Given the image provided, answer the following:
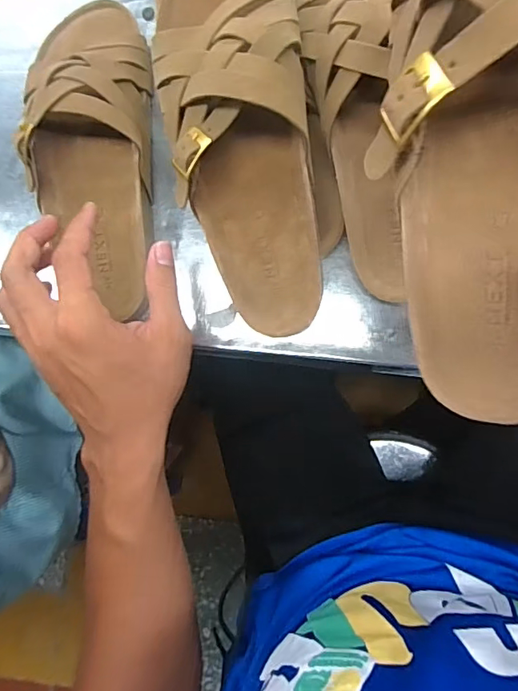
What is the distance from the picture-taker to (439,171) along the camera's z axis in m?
0.223

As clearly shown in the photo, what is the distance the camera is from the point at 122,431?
328 mm

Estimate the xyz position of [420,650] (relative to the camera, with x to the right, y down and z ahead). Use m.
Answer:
(0.098, 0.180, 0.305)

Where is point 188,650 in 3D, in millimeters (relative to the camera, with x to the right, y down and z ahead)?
(-52, 231, 397)

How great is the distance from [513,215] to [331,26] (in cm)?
19.0

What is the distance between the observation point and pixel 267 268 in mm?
361

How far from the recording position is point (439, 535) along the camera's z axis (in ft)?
1.554

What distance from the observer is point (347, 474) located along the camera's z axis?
55.5 cm

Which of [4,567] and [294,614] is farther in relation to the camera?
[4,567]

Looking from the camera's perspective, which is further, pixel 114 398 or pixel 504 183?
pixel 114 398

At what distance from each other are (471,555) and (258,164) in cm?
39.5

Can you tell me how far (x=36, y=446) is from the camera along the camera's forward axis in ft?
1.851

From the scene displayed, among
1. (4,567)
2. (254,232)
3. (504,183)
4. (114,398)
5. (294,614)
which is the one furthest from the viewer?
(4,567)

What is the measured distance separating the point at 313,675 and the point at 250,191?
0.997ft

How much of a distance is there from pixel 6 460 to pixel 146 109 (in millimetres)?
294

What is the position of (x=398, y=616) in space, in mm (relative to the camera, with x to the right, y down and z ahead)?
(98, 185, 352)

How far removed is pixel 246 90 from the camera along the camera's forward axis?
0.915 ft

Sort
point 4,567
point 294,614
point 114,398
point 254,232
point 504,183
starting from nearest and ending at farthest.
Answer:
point 504,183 < point 114,398 < point 254,232 < point 294,614 < point 4,567

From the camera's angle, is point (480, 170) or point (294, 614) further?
point (294, 614)

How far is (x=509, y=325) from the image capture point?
22.0cm

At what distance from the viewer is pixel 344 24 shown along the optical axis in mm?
295

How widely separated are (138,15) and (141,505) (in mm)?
389

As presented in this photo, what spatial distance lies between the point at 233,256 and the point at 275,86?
0.122 m
